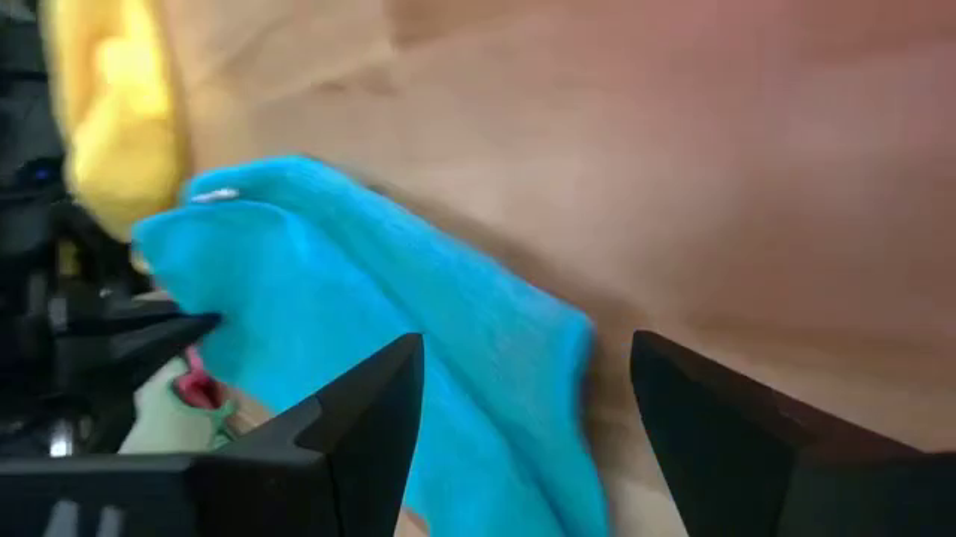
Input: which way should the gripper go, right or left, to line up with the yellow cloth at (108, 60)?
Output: left
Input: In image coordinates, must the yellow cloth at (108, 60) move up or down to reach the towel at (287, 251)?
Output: down
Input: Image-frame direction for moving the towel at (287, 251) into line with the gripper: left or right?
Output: right
